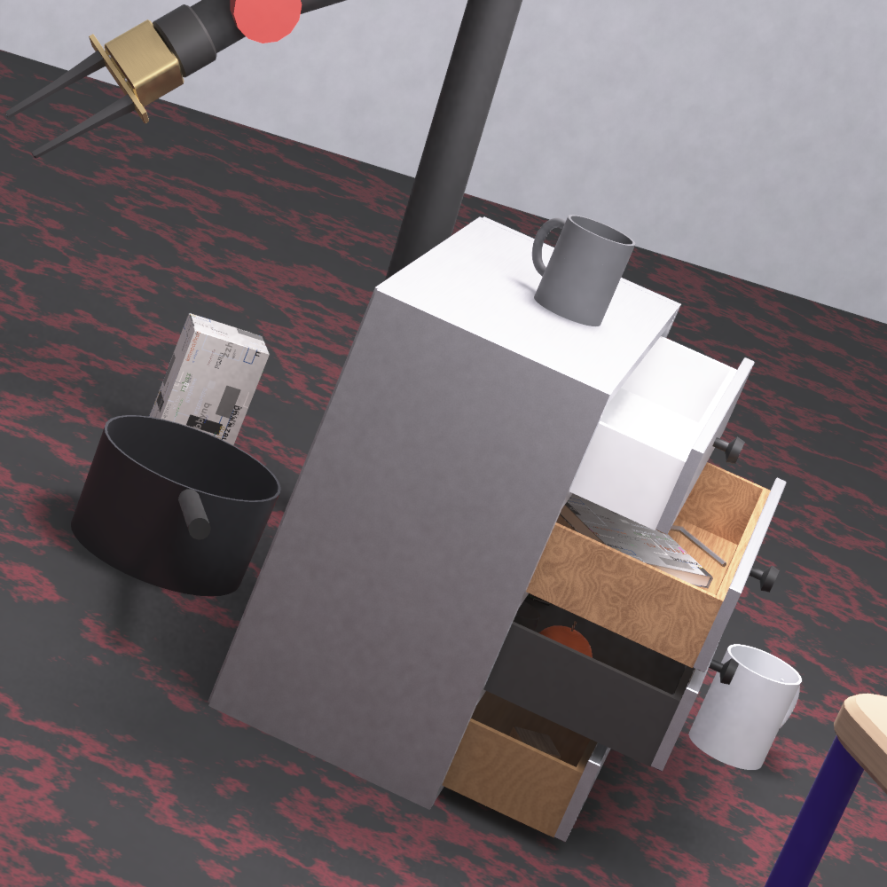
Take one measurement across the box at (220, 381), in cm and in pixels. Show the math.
True size ≈ 10.5 cm
Endpoints: (170, 362), (253, 394)
Size in pixels = sqrt((253 - 170)^2 + (394 - 362)^2) = 89 px
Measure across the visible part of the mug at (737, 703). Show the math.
True size ≈ 8.9 cm
Endpoints: (709, 690), (782, 724)
Size in pixels = sqrt((782 - 709)^2 + (724 - 690)^2) = 81 px
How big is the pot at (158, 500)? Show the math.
True size ≈ 19.3 cm
Endpoints: (88, 474), (259, 538)
Size in pixels = sqrt((259 - 88)^2 + (538 - 474)^2) = 183 px
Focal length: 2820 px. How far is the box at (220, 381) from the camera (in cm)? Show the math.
Depth = focal length * true size / size in pixels = 2820 * 10.5 / 89 = 332.7 cm
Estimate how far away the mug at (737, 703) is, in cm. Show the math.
Depth = focal length * true size / size in pixels = 2820 * 8.9 / 81 = 309.9 cm
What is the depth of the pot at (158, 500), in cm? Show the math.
Depth = focal length * true size / size in pixels = 2820 * 19.3 / 183 = 297.4 cm
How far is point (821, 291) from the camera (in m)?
5.84
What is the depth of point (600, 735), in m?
2.67
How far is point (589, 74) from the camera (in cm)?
546.6
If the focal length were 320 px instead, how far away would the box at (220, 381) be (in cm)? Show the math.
Depth = focal length * true size / size in pixels = 320 * 10.5 / 89 = 37.8 cm
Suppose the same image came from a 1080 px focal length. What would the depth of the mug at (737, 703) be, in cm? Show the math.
Depth = focal length * true size / size in pixels = 1080 * 8.9 / 81 = 118.7 cm
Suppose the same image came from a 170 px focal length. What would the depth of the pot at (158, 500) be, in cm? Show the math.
Depth = focal length * true size / size in pixels = 170 * 19.3 / 183 = 17.9 cm
